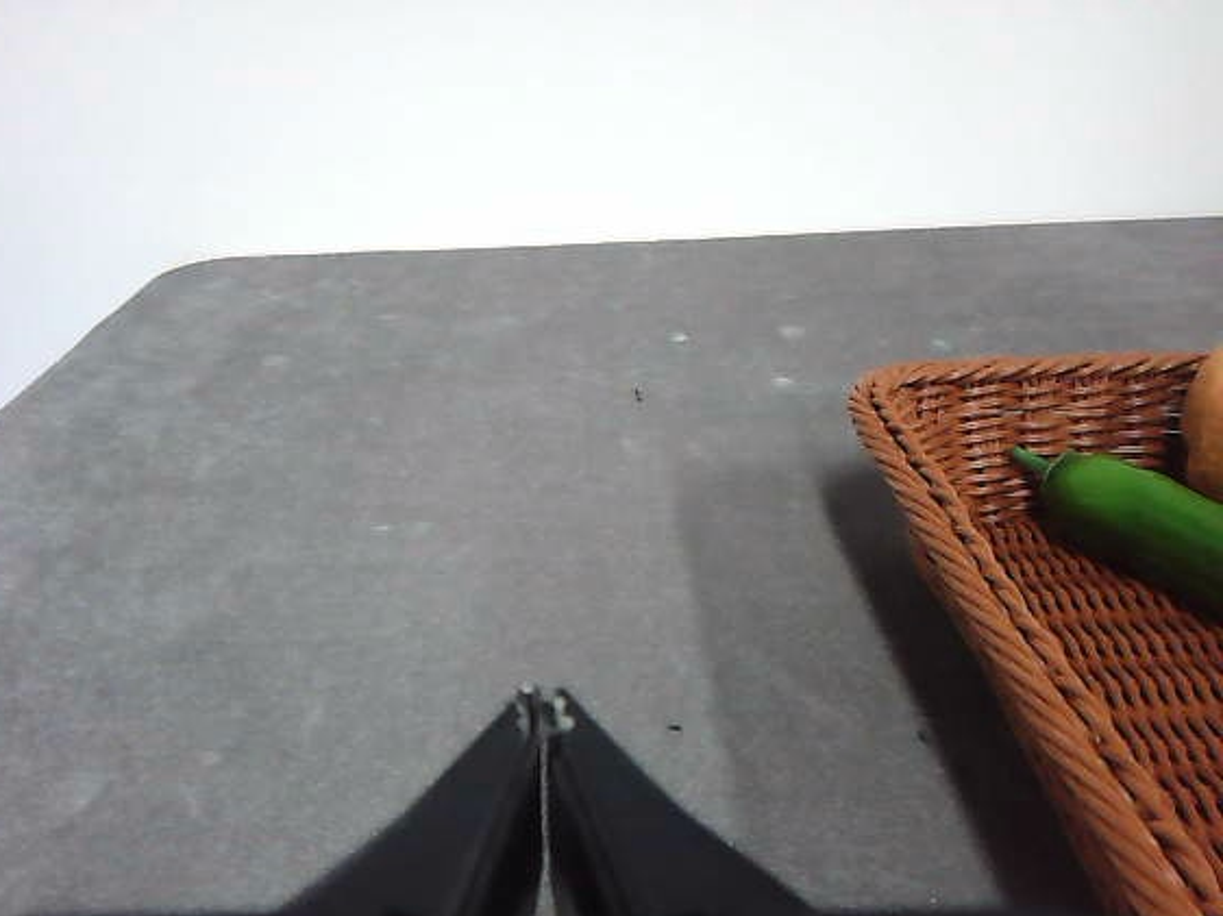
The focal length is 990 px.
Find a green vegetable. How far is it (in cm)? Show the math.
Position in the image: (1137, 525)
Endpoints: (1103, 562), (1152, 470)
Span in pixels = √((1152 - 1103)² + (562 - 470)²) = 104 px
True span ≈ 3.4 cm
Distance = focal length × true span / span in pixels = 990 × 3.4 / 104 = 32.4 cm
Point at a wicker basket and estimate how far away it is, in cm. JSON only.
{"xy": [984, 547], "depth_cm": 26.8}
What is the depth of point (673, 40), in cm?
66.4
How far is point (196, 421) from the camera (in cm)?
50.6
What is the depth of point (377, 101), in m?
0.689
